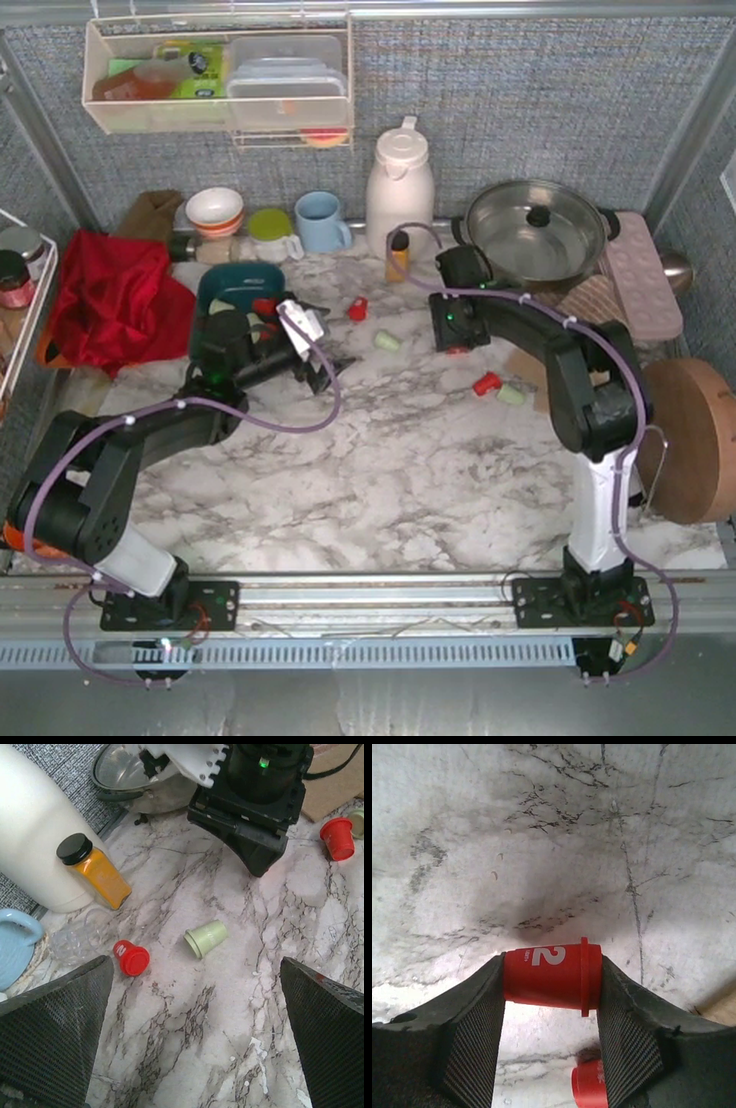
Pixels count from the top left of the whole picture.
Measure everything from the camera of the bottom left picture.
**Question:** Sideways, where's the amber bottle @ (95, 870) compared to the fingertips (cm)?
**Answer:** 12.3 cm left

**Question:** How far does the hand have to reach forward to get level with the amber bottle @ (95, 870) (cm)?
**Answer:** 21.1 cm

